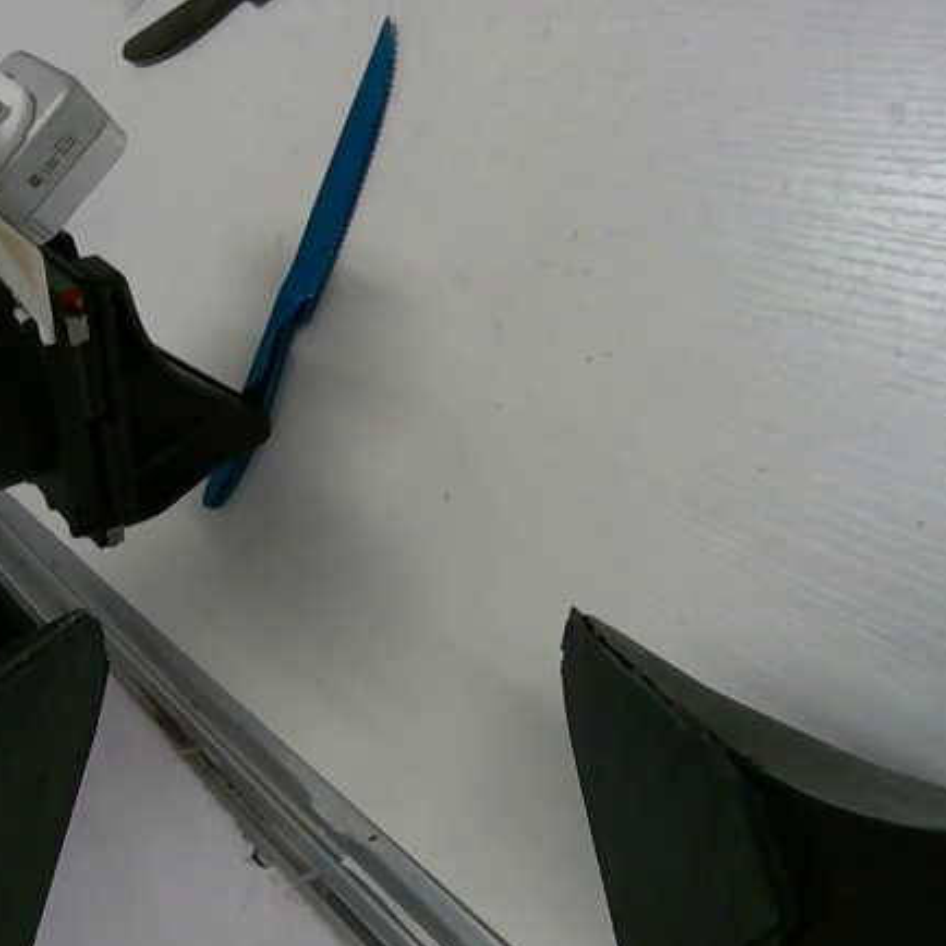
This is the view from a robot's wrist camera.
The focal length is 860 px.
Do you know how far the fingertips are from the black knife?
About 39.6 cm.
